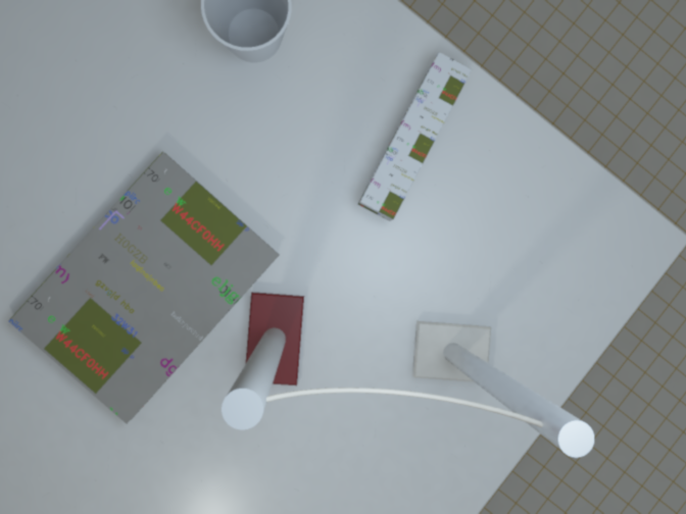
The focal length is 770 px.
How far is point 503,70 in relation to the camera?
171.5 centimetres

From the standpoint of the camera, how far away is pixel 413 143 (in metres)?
0.79

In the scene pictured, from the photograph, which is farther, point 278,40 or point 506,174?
point 506,174

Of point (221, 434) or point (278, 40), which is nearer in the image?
point (278, 40)

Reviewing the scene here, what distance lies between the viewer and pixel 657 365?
173.1cm

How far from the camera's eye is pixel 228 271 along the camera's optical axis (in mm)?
812

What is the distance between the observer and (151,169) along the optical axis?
80.8 centimetres

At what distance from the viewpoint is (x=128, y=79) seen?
0.83 meters

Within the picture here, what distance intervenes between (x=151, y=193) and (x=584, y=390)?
4.063 feet

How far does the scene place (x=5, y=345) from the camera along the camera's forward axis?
0.82m

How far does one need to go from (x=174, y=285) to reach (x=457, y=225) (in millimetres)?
312

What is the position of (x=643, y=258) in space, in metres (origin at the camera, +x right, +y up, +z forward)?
(0.335, -0.002, 0.850)

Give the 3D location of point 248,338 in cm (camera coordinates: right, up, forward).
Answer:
(-10.1, -8.6, 81.8)

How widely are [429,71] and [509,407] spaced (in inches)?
15.34

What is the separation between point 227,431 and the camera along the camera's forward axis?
0.83m

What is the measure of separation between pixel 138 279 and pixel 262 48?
273mm

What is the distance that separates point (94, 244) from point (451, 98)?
40.3cm

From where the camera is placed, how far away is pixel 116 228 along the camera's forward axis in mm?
807

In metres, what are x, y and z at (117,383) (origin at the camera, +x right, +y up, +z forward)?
(-0.236, -0.133, 0.808)

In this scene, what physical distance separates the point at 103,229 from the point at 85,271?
0.157 feet
